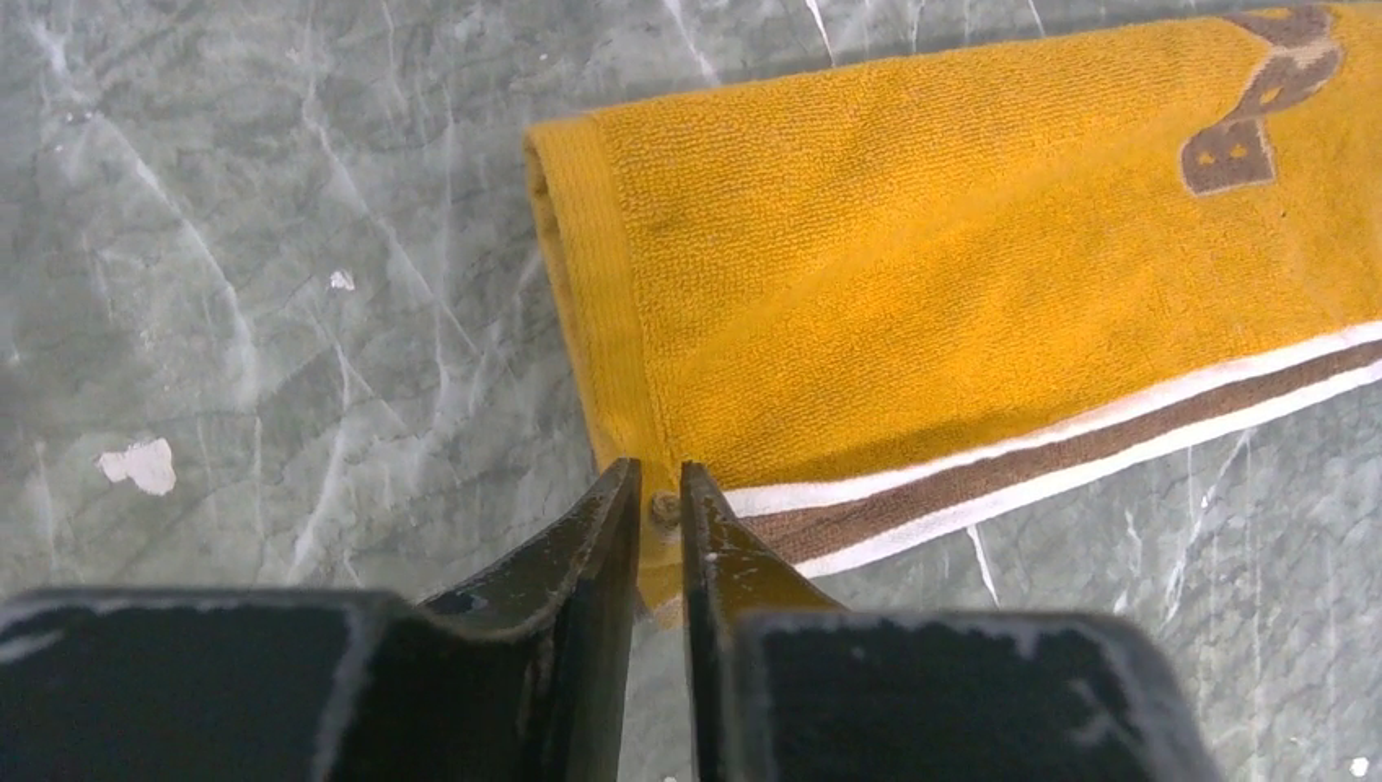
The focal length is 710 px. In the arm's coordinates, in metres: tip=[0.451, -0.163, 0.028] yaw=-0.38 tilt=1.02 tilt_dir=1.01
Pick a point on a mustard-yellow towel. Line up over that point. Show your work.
Mustard-yellow towel: at (952, 276)
Going straight down, the gripper lands at: (642, 476)
Error right in the image ≈ 0.083 m
Error up in the image ≈ 0.055 m
Image right, in the arm's axes = (cos(yaw), sin(yaw)) = (cos(-0.38), sin(-0.38)) = (0.929, -0.371)
Image up, in the arm's axes = (-sin(yaw), cos(yaw)) = (0.371, 0.929)
Move = error right × image right + error up × image up = 0.083 × (0.929, -0.371) + 0.055 × (0.371, 0.929) = (0.098, 0.020) m
Goal = tip + move = (0.451, -0.163) + (0.098, 0.020) = (0.549, -0.143) m
Length of the move = √(0.098² + 0.020²) = 0.100 m
Lined up before the move (within 0.02 m)? 0.100 ≥ 0.02, so no
